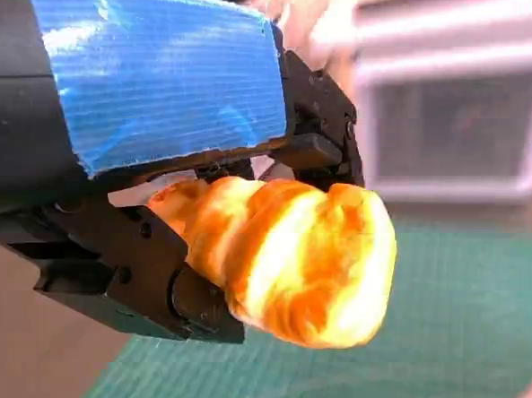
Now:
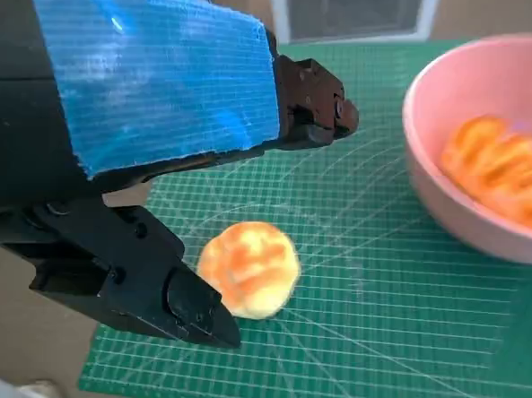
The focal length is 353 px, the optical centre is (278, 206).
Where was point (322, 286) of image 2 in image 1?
out of view
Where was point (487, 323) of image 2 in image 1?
out of view
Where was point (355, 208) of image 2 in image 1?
out of view
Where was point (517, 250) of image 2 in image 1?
out of view
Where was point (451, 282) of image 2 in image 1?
out of view
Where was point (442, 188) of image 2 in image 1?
out of view
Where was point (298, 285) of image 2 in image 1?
out of view
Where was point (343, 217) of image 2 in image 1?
out of view
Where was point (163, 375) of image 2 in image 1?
out of view
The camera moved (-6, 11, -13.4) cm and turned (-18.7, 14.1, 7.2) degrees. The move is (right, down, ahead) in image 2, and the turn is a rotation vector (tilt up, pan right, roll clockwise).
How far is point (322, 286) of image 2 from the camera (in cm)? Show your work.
Match in image 1: out of view, so can't triangulate
Depth ~ 28.6 cm
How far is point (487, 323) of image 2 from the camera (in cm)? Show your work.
Match in image 1: out of view, so can't triangulate
Depth ~ 25.6 cm
